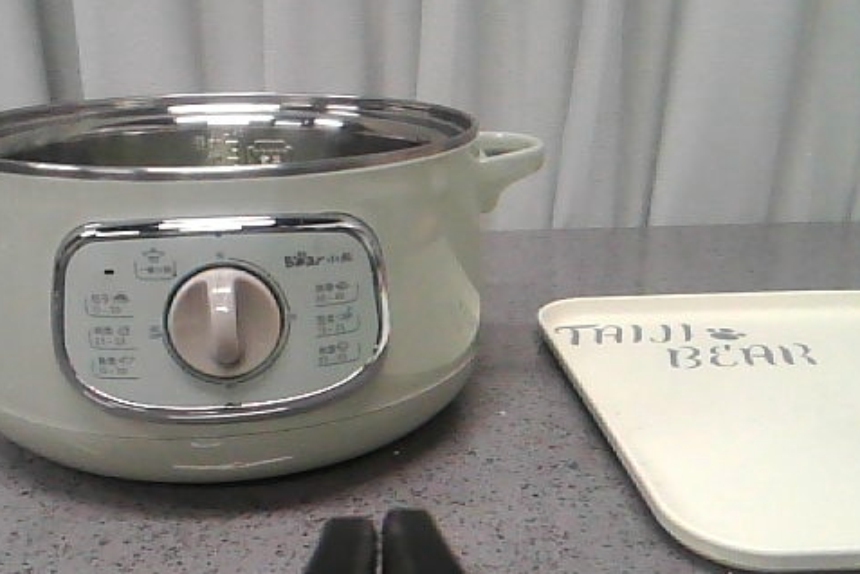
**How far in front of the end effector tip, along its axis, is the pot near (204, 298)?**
About 19.3 centimetres.

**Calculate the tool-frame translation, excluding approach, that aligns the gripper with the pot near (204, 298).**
Left by 5.5 centimetres, then down by 2.5 centimetres.

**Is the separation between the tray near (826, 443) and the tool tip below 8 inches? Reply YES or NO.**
NO.

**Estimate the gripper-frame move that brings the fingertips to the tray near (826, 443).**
Right by 20.5 centimetres, then down by 11.3 centimetres, then forward by 24.8 centimetres.

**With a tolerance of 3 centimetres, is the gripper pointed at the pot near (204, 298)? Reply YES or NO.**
NO.

